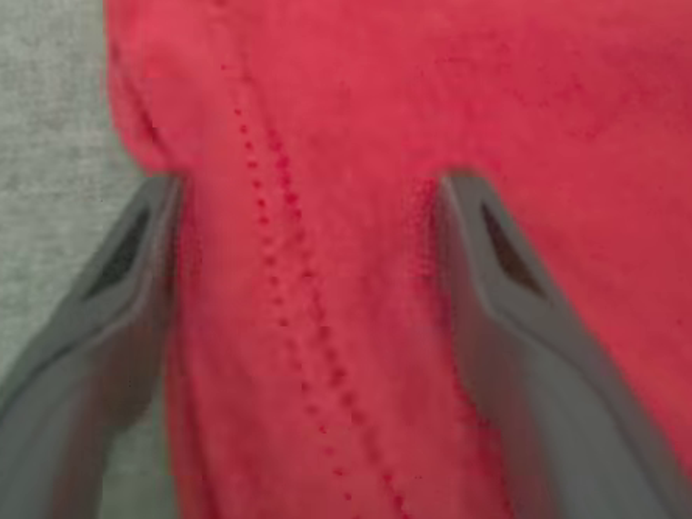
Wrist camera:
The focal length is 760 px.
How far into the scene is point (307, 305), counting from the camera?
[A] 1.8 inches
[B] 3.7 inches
[B]
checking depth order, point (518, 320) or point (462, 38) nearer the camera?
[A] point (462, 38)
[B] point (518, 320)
[B]
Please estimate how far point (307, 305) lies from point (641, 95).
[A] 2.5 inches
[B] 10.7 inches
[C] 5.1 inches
[A]
